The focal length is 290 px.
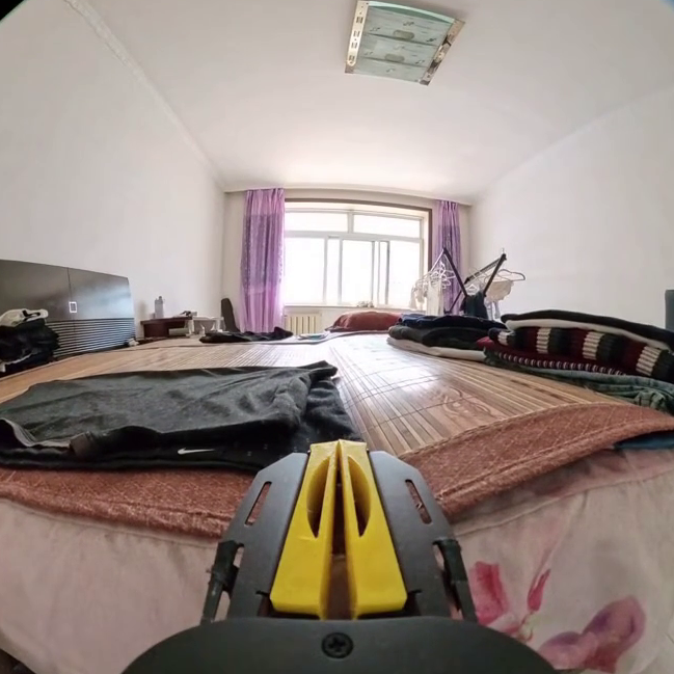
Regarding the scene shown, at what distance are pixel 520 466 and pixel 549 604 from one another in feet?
0.301

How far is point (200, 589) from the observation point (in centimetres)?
9.6

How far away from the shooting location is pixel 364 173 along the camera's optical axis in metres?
4.191

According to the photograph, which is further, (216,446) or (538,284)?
(538,284)

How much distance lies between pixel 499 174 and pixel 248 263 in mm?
3937

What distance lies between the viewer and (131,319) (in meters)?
2.234

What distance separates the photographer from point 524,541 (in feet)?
0.388

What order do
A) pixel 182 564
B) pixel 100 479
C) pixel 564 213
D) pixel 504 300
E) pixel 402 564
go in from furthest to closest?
pixel 504 300
pixel 564 213
pixel 100 479
pixel 182 564
pixel 402 564

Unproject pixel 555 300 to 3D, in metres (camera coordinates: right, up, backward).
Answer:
(2.324, 0.523, -2.706)

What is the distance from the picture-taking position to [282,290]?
4.640m

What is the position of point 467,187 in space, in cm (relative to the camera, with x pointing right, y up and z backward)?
(200.6, 246.4, -421.3)

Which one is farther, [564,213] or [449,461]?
[564,213]

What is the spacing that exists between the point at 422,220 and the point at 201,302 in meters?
3.799

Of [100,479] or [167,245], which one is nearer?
[100,479]

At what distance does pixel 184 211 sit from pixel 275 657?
4.015 metres

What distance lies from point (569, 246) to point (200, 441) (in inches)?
140.10

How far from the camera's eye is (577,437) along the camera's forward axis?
0.158 m

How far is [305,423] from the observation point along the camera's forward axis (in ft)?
0.943

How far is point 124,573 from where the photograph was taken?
9.5cm

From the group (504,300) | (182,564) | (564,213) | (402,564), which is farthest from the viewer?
(504,300)

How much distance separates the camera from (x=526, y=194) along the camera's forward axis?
3.177 meters

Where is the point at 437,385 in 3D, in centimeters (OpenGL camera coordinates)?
(12.1, -5.5, -33.6)

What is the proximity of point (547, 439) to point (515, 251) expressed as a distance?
413.8cm
